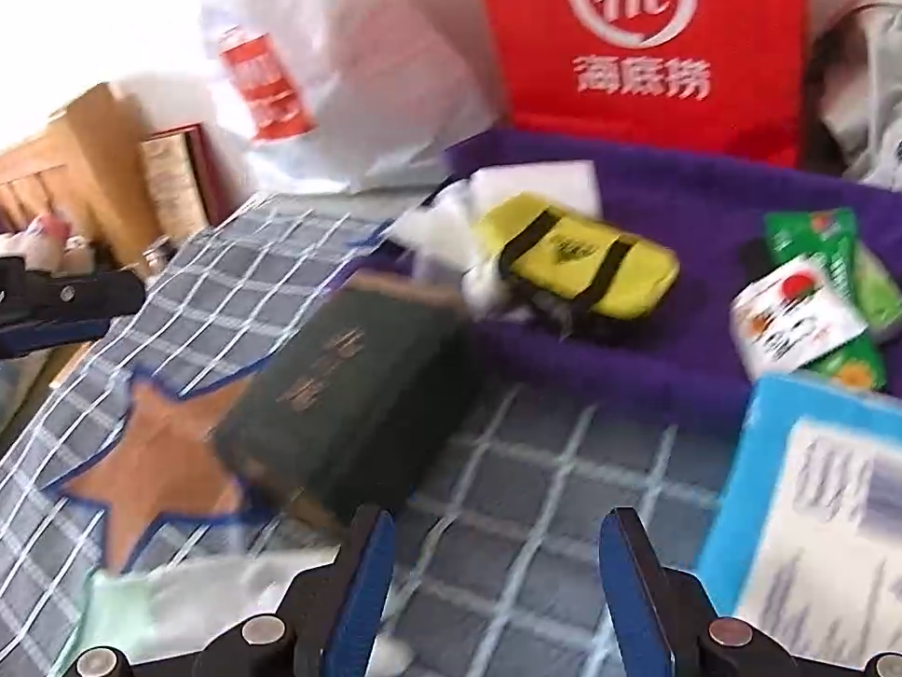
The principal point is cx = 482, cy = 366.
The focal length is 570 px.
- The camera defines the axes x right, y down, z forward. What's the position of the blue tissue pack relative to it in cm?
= (11.3, 4.7, 16.7)
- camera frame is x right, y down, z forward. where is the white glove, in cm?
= (-15.5, 11.1, 24.1)
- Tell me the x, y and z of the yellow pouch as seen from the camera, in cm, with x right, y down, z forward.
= (4.5, -6.4, 31.1)
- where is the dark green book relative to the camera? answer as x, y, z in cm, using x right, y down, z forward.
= (-6.5, 0.4, 24.3)
